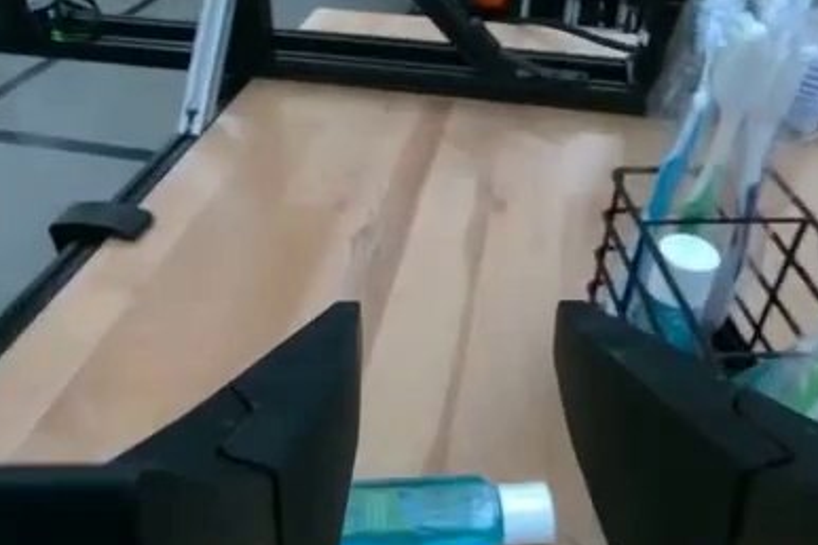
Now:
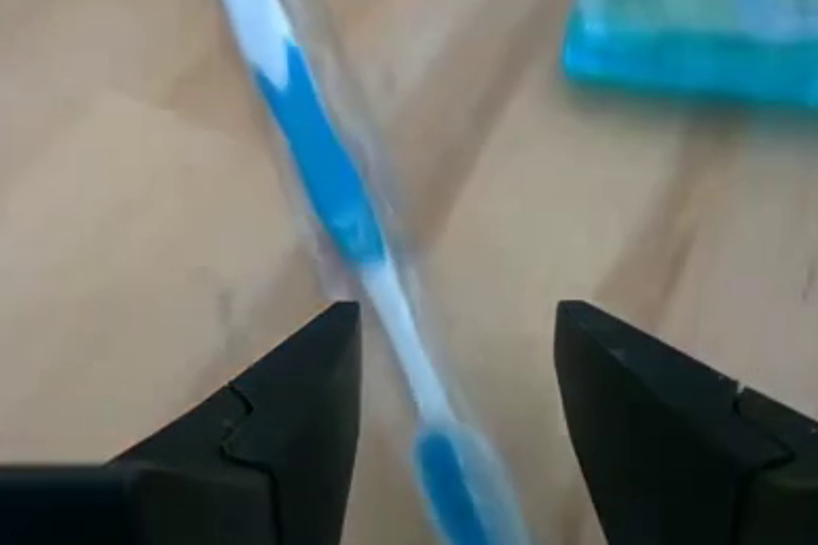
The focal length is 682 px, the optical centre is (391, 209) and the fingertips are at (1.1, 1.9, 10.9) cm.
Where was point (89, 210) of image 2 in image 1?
out of view
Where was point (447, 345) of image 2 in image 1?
out of view
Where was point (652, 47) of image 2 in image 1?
out of view
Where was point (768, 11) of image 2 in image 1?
[421, 510]
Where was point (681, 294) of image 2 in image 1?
out of view
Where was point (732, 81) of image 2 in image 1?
out of view
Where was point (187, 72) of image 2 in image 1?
out of view
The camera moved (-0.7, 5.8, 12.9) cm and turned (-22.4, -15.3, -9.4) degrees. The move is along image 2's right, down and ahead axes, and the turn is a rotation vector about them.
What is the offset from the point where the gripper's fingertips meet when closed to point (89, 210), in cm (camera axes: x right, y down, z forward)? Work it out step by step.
In image 1: out of view, so can't triangulate
Estimated depth ≈ 15.3 cm
Right of the camera = (x − centre x) × depth / focal length = (89 − 391) × 15.3 / 682 = -6.8 cm
Down from the camera = (y − centre y) × depth / focal length = (210 − 209) × 15.3 / 682 = 0.0 cm
From the fingertips = (right, down, depth) − fingertips = (-6.8, 0.0, 15.3) − (1.1, 1.9, 10.9) = (-7.9, -1.9, 4.4) cm
Between the fingers? no
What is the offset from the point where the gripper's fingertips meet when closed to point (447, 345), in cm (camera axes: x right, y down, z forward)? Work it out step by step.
In image 1: out of view, so can't triangulate
Estimated depth ≈ 13.0 cm
Right of the camera = (x − centre x) × depth / focal length = (447 − 391) × 13.0 / 682 = 1.1 cm
Down from the camera = (y − centre y) × depth / focal length = (345 − 209) × 13.0 / 682 = 2.6 cm
From the fingertips = (right, down, depth) − fingertips = (1.1, 2.6, 13.0) − (1.1, 1.9, 10.9) = (0.0, 0.7, 2.1) cm
Between the fingers? no
